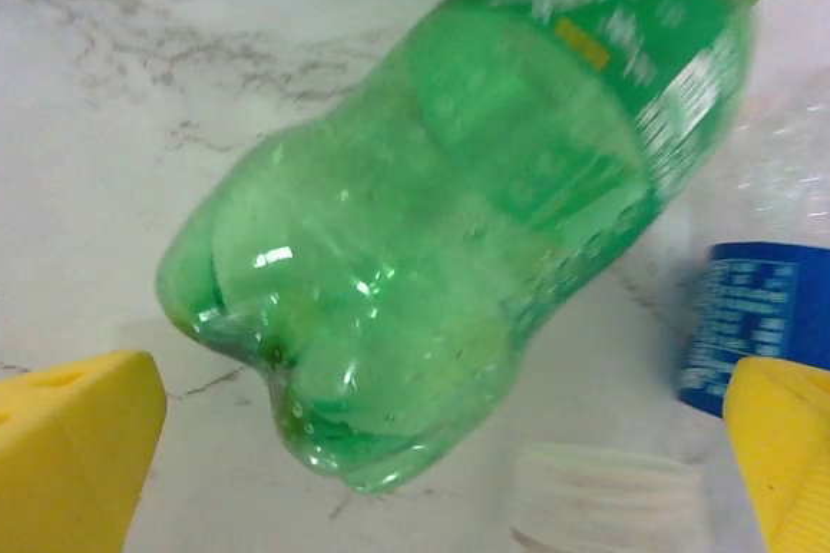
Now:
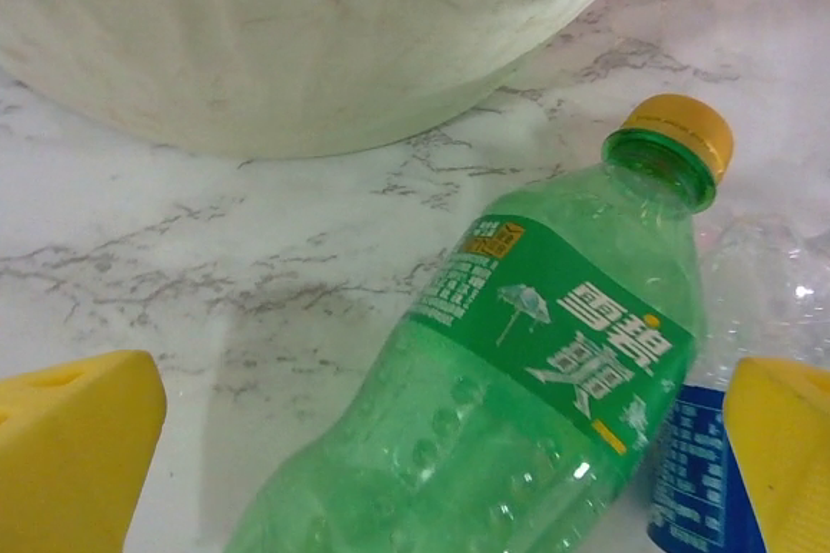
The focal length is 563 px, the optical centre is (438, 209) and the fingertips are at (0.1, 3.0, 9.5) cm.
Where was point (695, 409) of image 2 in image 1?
[753, 264]
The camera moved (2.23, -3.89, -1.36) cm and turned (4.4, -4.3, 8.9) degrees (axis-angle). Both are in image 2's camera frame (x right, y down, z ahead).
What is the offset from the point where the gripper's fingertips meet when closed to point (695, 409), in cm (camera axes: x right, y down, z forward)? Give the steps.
Match in image 1: (753, 264)
Lens distortion: small
With the camera's turn undone = (753, 264) rotated by (-4.4, 4.3, -8.9) degrees = (822, 256)
Disparity in y = 256 - 409 = -153 px
Pixels from centre = 256 - 209 = 47 px
Depth = (focal length * move down - pixels from centre * move ahead) / disparity = (563 * (-3.89) - 47 * (-1.36)) / (-153) = (-2190.07 - (-63.92)) / (-153) = -2126.15 / (-153) = 13.9 cm
Right of the camera = (x - centre x) * depth / focal length = (695 - 438) * 13.9 / 563 = 6.3 cm
Down from the camera = (y - centre y) * depth / focal length = (409 - 209) * 13.9 / 563 = 4.9 cm
Offset = (right, down, depth) - fingertips = (6.3, 4.9, 13.9) - (0.1, 3.0, 9.5) = (6.2, 1.9, 4.4) cm
Would the fingertips close on that exact spot? no
